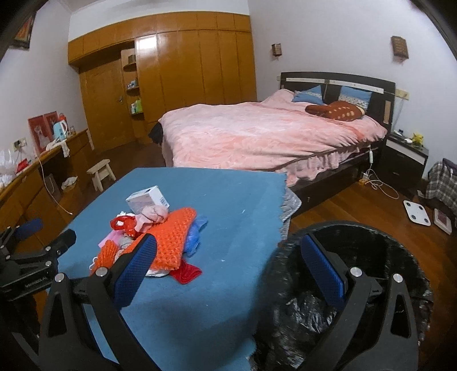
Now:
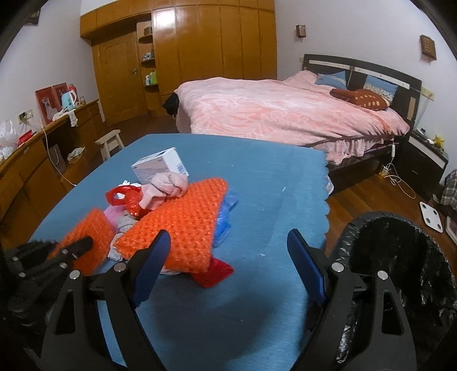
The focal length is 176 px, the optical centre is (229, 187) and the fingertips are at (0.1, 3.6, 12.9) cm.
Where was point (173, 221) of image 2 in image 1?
[157, 238]
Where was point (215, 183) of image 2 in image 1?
[186, 211]
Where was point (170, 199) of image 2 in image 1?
[156, 224]
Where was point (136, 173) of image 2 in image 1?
[130, 205]
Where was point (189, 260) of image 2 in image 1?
[167, 261]
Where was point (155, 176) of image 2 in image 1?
[144, 208]
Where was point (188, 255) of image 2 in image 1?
[167, 258]
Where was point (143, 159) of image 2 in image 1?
[134, 194]
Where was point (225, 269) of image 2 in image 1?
[195, 270]
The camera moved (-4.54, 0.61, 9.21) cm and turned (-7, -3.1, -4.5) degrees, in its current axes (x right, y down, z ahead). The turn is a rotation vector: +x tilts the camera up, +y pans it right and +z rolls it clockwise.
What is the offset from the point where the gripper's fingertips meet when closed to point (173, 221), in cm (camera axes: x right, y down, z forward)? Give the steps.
In image 1: (157, 238)
Lens distortion: too large to triangulate
Depth by eye ~ 17.0 cm
Right of the camera ~ -5.6 cm
Down from the camera ~ 3.4 cm
Offset = (right, down, depth) - fingertips = (-5.6, 3.4, 17.0) - (0.1, 3.6, 12.9) = (-5.7, -0.2, 4.1) cm
Is that point where the fingertips would close? no
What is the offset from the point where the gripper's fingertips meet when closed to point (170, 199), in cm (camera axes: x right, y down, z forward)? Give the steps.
In image 1: (156, 224)
Lens distortion: small
Corrected for the turn = (156, 224) rotated by (7, 3.1, 4.5) degrees = (166, 196)
Parallax in x = 166 - 170 = -4 px, too small to triangulate
Depth by eye ~ 22.7 cm
Right of the camera ~ -7.8 cm
Down from the camera ~ 1.7 cm
Offset = (right, down, depth) - fingertips = (-7.8, 1.7, 22.7) - (0.1, 3.6, 12.9) = (-7.9, -1.9, 9.8) cm
Is that point where the fingertips would close? no
